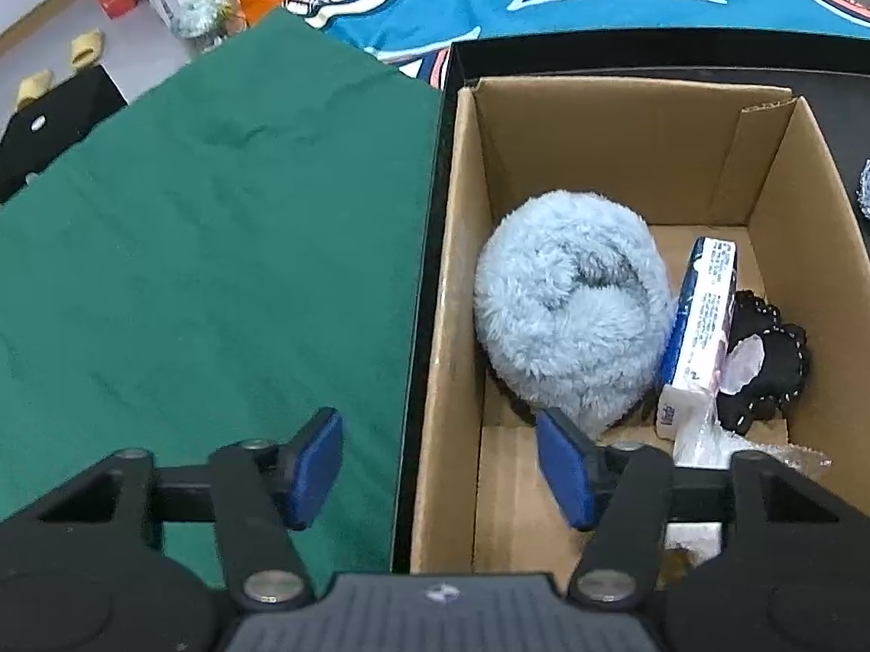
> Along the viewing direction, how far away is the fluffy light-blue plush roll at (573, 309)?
200 millimeters
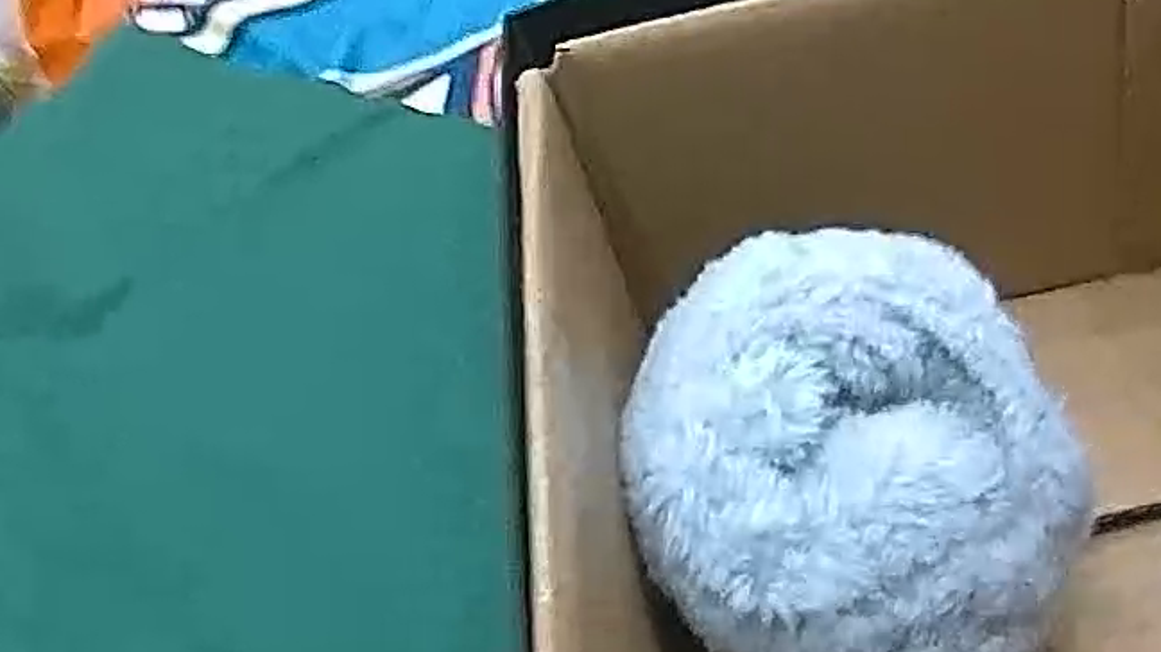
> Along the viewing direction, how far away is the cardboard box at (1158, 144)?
273 millimeters
